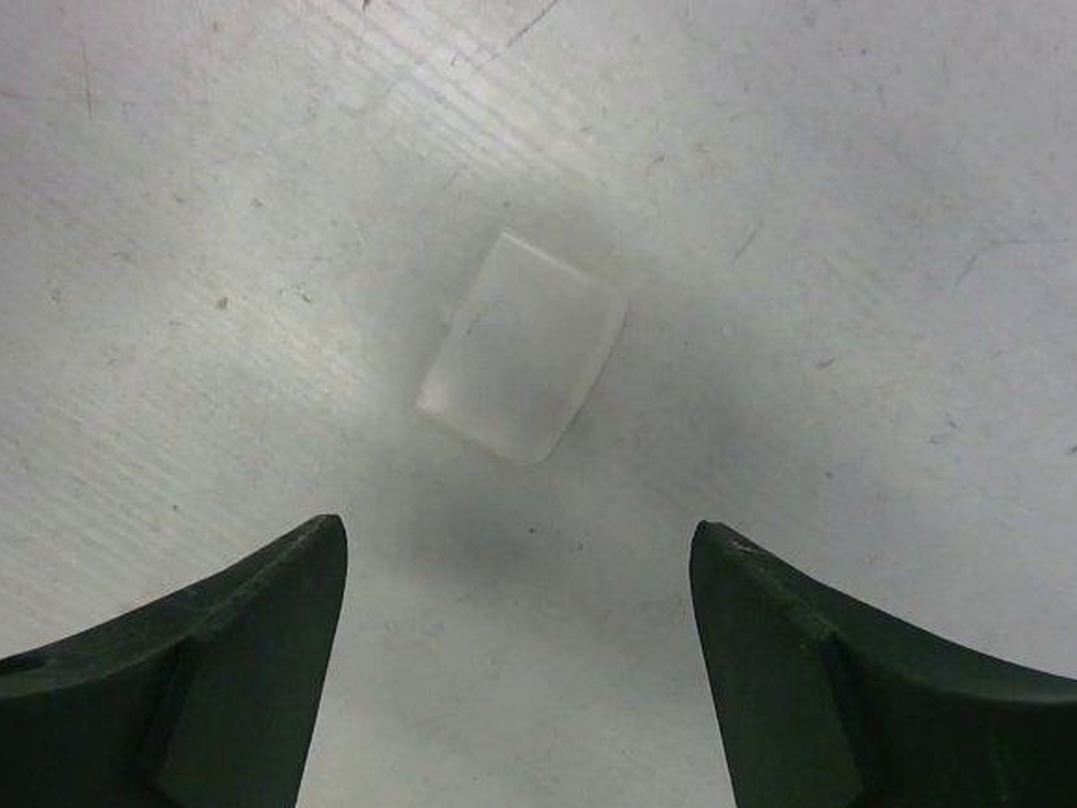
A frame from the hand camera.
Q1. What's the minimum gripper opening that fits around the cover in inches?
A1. Approx. 1.5 in.

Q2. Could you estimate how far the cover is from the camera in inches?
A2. Approx. 7.0 in.

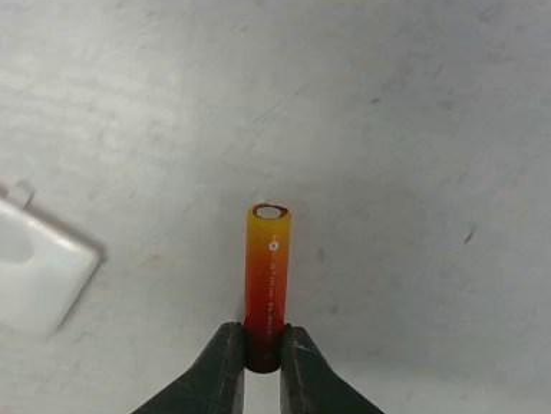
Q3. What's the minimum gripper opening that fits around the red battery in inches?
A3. Approx. 0.4 in.

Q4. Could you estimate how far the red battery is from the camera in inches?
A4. Approx. 5.1 in.

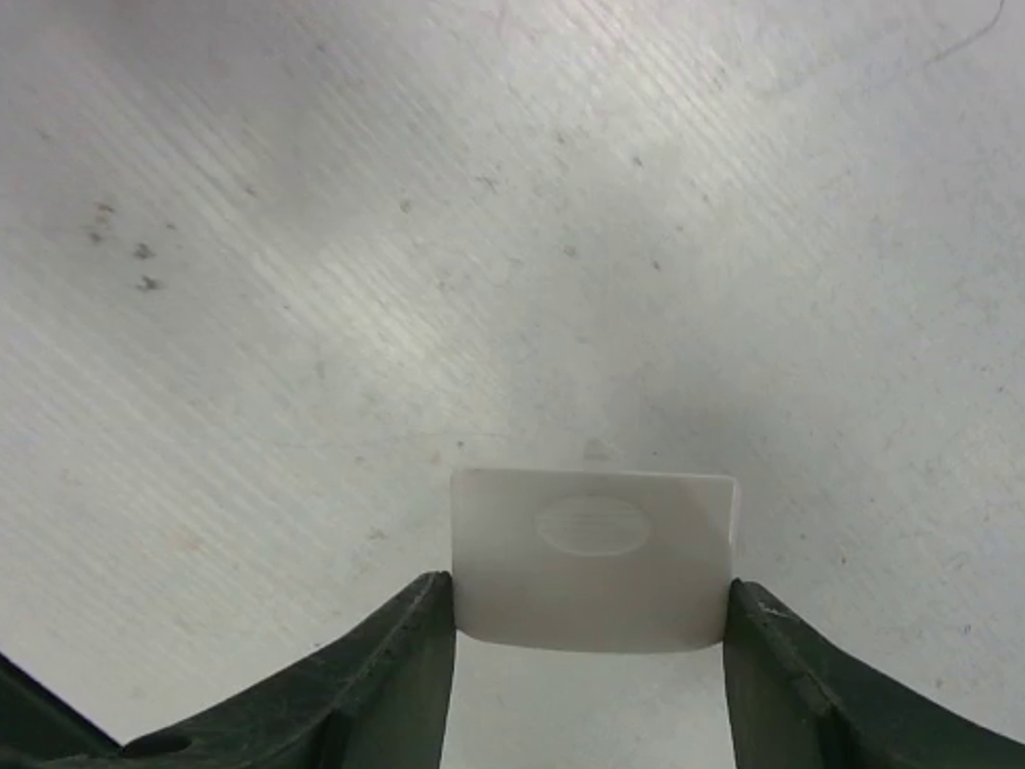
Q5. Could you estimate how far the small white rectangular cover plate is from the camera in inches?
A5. Approx. 5.9 in.

